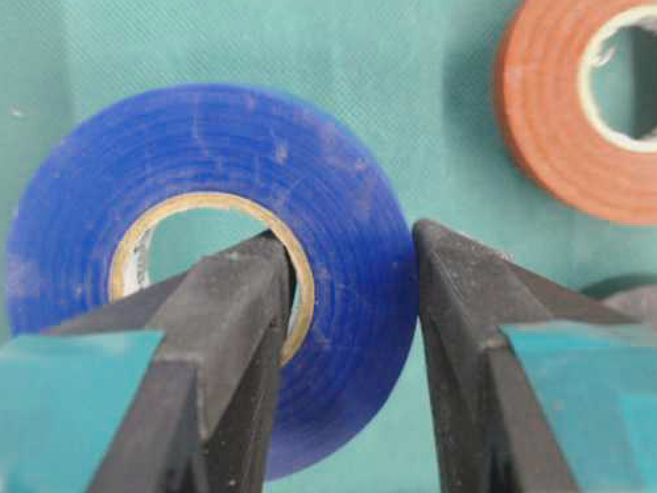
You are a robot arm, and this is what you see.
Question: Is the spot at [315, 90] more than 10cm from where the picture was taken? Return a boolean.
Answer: True

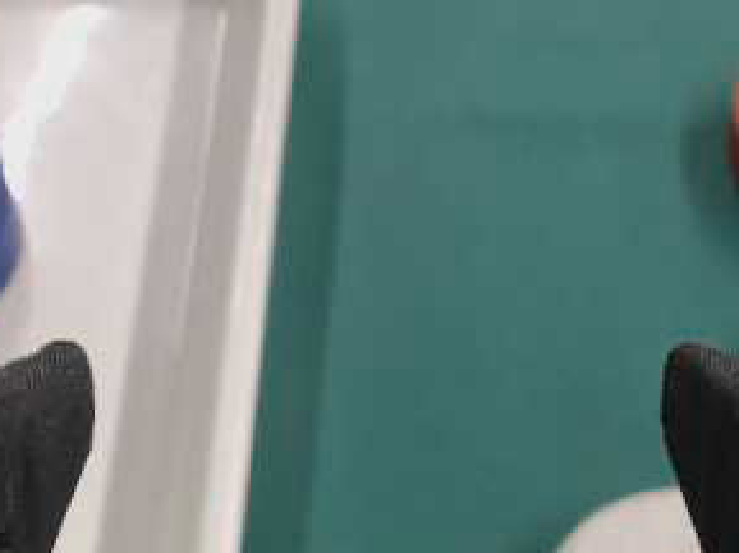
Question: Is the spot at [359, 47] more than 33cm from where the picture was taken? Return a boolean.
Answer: True

